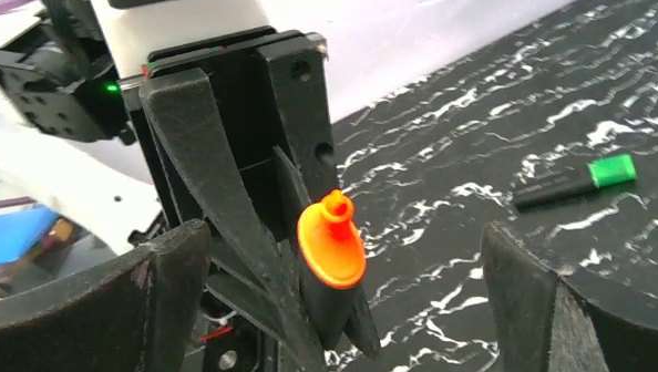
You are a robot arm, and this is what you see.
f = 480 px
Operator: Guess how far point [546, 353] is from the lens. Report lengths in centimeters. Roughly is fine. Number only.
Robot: 9
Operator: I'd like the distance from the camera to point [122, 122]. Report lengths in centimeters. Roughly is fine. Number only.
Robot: 28
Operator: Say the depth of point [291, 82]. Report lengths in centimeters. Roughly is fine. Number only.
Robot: 18
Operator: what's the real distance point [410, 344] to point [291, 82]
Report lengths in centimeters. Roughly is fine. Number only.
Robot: 30
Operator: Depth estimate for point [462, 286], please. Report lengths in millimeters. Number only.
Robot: 422
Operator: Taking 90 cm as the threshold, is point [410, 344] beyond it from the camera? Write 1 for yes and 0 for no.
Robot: 0
